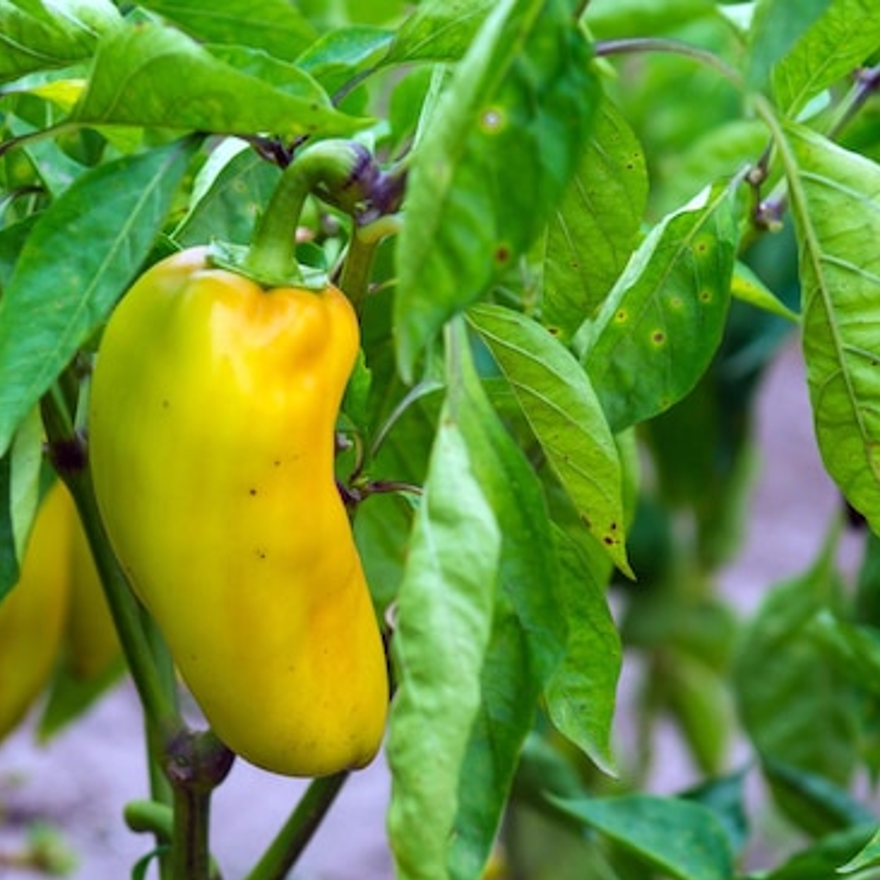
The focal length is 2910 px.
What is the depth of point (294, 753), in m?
0.681
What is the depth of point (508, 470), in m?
0.626
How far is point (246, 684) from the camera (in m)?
0.673
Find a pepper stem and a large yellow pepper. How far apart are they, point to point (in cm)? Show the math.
Pepper stem: pixel (289, 205), depth: about 65.9 cm
Large yellow pepper: pixel (244, 508), depth: about 65.4 cm
Offset across the image: about 6.9 cm
Depth offset = 65.9 - 65.4 = 0.5 cm
Distance = sqrt(offset across the image^2 + depth offset^2) = sqrt(6.9^2 + 0.5^2) = 6.9 cm
